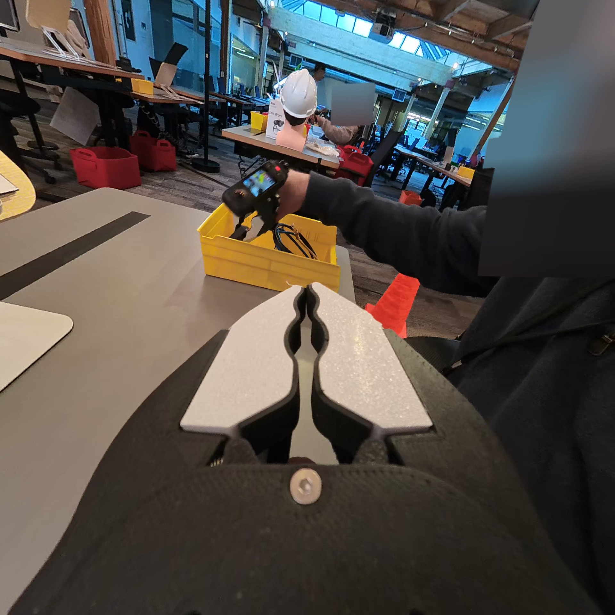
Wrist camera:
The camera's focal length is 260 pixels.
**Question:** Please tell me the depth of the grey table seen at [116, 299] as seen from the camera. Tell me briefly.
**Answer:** Around 439 millimeters.

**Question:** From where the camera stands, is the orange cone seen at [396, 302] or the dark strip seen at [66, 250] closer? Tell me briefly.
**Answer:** It looks like the dark strip is nearer.

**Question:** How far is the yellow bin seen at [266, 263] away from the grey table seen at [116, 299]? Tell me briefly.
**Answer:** 264 millimeters or so.

